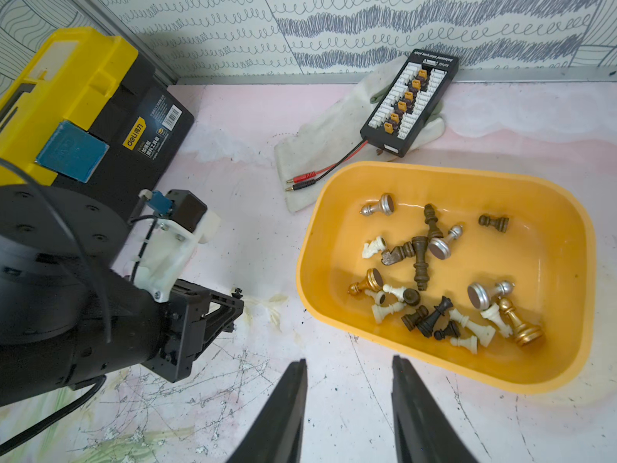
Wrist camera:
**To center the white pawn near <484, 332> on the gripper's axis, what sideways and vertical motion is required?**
Right: 12.8 centimetres, down: 10.1 centimetres.

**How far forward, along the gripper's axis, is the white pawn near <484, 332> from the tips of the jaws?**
~11.3 centimetres.

